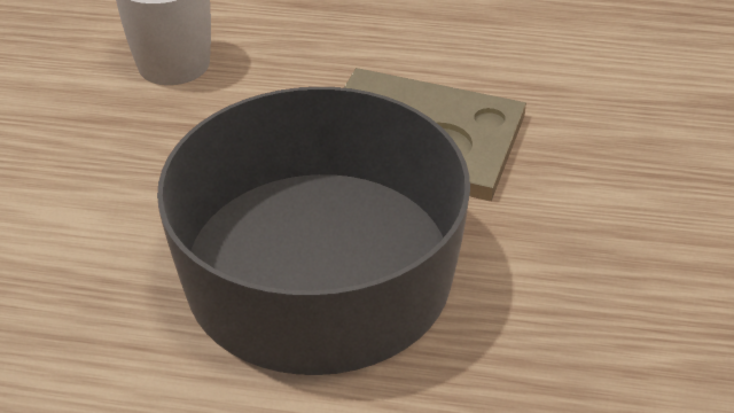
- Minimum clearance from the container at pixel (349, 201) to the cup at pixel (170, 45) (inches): 3.7
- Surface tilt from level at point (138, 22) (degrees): 88
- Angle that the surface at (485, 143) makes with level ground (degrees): 0
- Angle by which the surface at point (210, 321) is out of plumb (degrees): 6
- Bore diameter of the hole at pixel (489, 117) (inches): 0.7
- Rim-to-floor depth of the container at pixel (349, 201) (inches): 2.0
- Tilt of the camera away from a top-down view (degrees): 47
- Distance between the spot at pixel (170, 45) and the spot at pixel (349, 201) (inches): 5.6
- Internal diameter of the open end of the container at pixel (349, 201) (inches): 5.1
